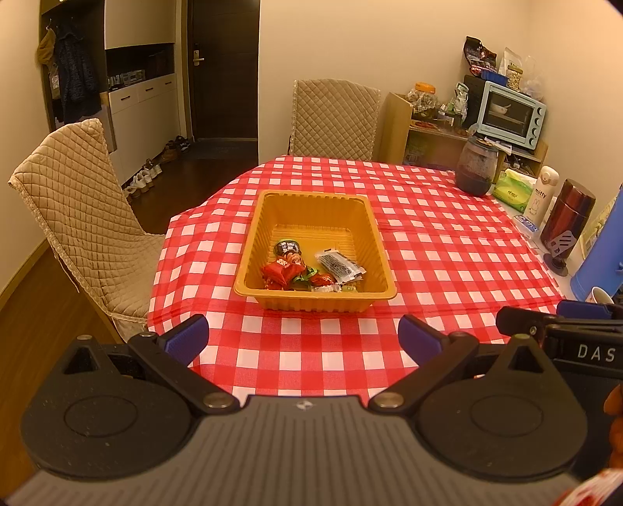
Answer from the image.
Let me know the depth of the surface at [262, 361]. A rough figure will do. 1 foot
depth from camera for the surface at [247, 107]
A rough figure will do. 10 feet
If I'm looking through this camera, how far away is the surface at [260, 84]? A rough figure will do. 5 feet
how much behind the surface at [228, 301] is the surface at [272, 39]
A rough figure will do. 3 feet
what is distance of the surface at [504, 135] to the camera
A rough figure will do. 4 feet
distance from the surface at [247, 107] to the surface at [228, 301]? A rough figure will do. 10 feet
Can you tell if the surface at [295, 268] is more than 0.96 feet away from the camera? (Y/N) Y
